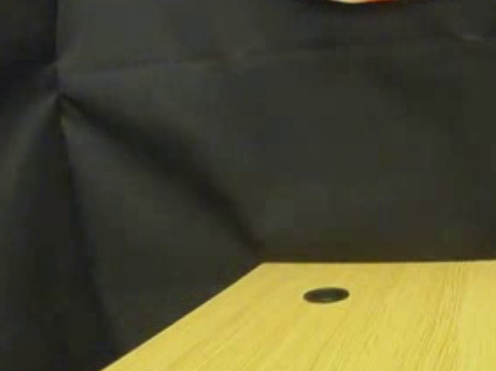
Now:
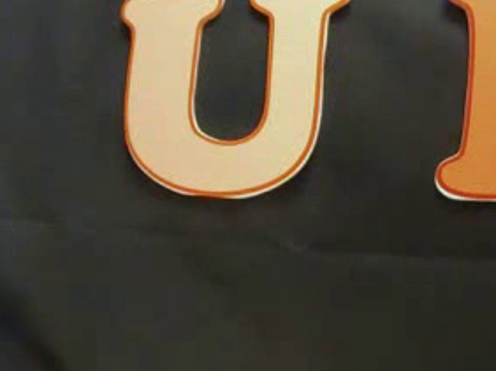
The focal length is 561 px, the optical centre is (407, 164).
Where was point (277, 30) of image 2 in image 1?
out of view
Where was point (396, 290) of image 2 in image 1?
out of view
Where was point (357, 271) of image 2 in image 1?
out of view
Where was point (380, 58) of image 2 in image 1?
out of view
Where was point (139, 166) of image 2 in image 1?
out of view
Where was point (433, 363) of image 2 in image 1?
out of view
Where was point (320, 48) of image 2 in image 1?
out of view
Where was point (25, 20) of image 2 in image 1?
out of view
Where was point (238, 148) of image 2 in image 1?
out of view
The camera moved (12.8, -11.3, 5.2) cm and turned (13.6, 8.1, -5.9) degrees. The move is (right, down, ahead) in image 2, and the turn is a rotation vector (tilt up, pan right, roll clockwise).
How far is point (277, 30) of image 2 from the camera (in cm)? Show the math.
Same point in image 1: out of view, so can't triangulate
Depth by eye ≈ 66.0 cm
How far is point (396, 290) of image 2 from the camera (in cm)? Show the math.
Same point in image 1: out of view, so can't triangulate
Depth by eye ≈ 64.7 cm
